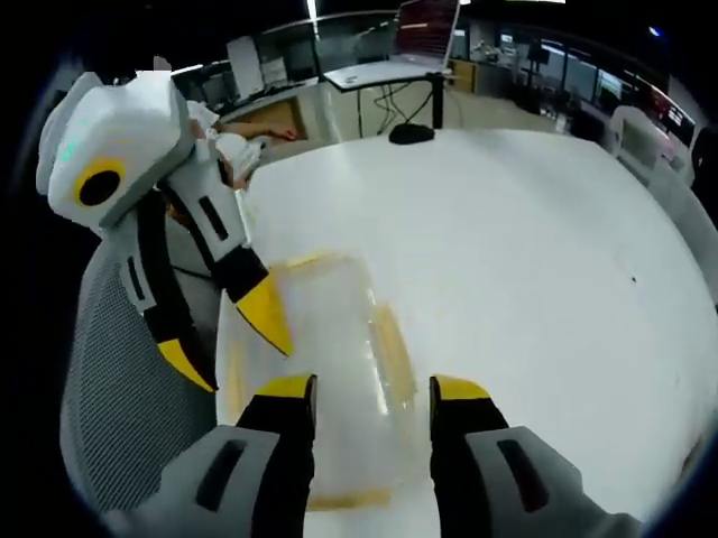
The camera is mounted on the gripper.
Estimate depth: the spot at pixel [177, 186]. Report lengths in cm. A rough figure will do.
9 centimeters

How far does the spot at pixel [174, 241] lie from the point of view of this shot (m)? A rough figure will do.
0.22 meters

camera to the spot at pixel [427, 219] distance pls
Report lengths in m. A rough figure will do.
0.30 meters

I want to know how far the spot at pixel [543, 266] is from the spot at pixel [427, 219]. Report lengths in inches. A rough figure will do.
6 inches

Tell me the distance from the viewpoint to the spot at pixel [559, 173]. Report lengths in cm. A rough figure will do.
35 centimeters

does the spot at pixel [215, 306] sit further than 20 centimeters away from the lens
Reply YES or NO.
YES

